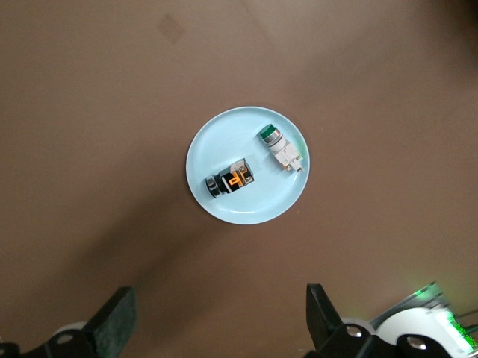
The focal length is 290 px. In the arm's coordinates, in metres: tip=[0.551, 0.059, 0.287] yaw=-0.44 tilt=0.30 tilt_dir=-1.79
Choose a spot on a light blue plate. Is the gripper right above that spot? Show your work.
Light blue plate: at (228, 139)
Going straight down, the gripper lands at: (220, 152)
Offset right in the image ~ 0.012 m
Offset up in the image ~ 0.019 m
Image right, in the arm's axes = (cos(yaw), sin(yaw)) = (cos(-0.44), sin(-0.44)) = (0.905, -0.426)
Image up, in the arm's axes = (-sin(yaw), cos(yaw)) = (0.426, 0.905)
Move = offset right * image right + offset up * image up = 0.012 * (0.905, -0.426) + 0.019 * (0.426, 0.905) = (0.019, 0.012) m
Target = tip + move = (0.551, 0.059) + (0.019, 0.012) = (0.570, 0.071) m
Length of the move = sqrt(0.019**2 + 0.012**2) = 0.022 m
Lined up (within 0.02 m)? 0.022 >= 0.02, so no
